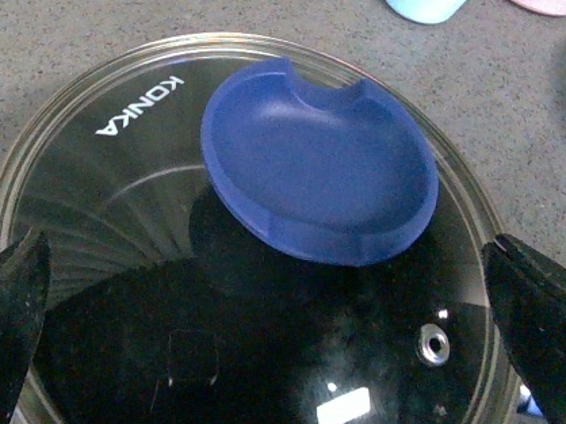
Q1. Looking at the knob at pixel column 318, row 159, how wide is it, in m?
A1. 0.058 m

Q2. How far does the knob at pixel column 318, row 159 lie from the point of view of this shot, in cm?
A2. That's 13.8 cm.

